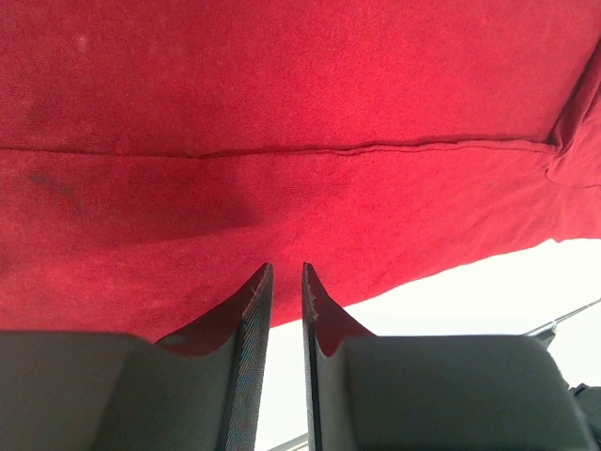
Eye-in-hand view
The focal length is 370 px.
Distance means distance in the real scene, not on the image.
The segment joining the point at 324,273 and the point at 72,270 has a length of 12.3 centimeters.
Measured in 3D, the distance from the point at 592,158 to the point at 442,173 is 20.2 centimeters.
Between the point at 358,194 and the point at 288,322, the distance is 8.7 centimeters.
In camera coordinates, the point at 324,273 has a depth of 20.9 centimeters.
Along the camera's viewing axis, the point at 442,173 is 22.0 centimeters out.
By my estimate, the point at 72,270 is 13.6 centimeters from the camera.
